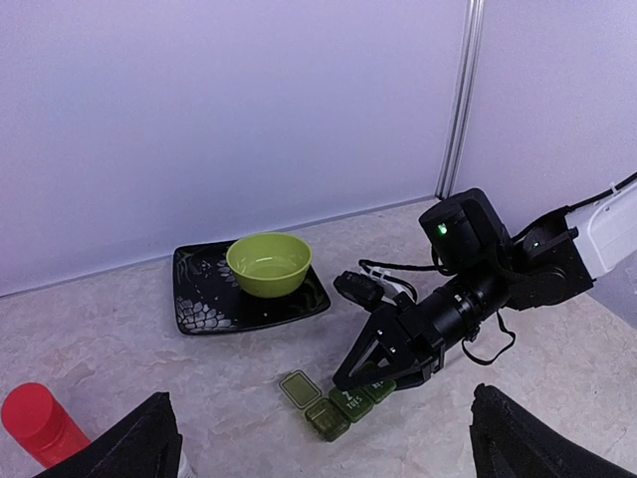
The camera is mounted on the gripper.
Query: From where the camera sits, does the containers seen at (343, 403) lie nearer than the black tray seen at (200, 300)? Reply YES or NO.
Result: YES
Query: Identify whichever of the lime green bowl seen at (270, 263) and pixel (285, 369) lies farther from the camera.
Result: lime green bowl seen at (270, 263)
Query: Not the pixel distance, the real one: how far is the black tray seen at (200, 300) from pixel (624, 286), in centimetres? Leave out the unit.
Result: 76.0
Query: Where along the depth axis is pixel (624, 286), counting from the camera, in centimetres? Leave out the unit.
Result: 50.5
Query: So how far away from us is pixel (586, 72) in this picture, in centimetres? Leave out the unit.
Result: 48.3
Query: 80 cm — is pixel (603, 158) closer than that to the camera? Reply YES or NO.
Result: YES
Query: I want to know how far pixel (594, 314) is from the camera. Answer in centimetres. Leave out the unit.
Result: 47.0
